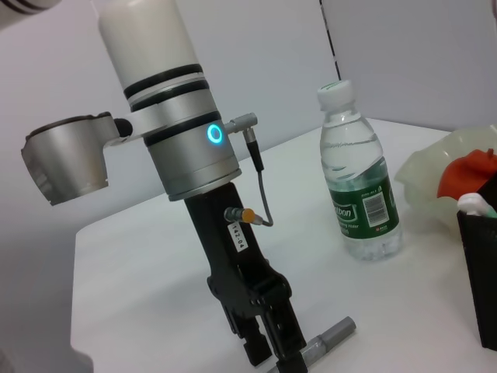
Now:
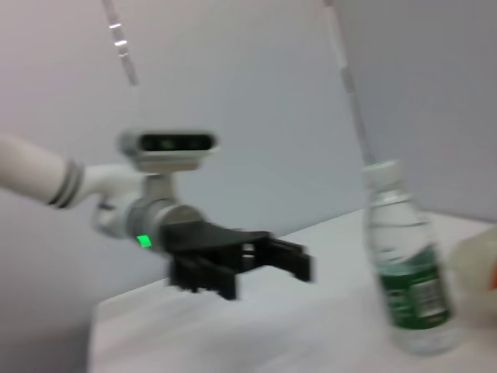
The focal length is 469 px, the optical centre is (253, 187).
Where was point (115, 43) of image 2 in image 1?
out of view
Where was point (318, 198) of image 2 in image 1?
[286, 114]
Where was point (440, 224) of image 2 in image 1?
[401, 136]
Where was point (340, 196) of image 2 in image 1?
[308, 110]
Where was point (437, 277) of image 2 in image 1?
[385, 191]
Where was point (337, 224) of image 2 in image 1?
[304, 139]
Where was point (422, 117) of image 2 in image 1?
[387, 28]
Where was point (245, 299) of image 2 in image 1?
hidden
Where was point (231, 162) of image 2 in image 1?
hidden
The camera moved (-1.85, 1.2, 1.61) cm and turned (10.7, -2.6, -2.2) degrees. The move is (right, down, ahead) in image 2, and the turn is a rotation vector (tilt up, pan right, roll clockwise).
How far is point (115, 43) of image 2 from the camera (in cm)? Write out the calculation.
In image 1: out of view, so can't triangulate
Depth ≈ 85.2 cm
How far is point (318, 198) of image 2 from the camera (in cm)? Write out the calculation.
In image 1: (286, 114)
Lens distortion: small
With the camera's turn undone = (286, 114) rotated by (-10.7, 2.6, 2.2) degrees = (308, 204)
Parallax in x = 308 - 318 = -10 px
Pixels from centre = 308 - 253 = 55 px
Depth = (focal length · move right - pixels from centre · move ahead) / parallax = (469 · (-1.85) - 55 · 1.61) / (-10) = (-867.65 - 88.55) / (-10) = -956.2 / (-10) = 95.6 cm
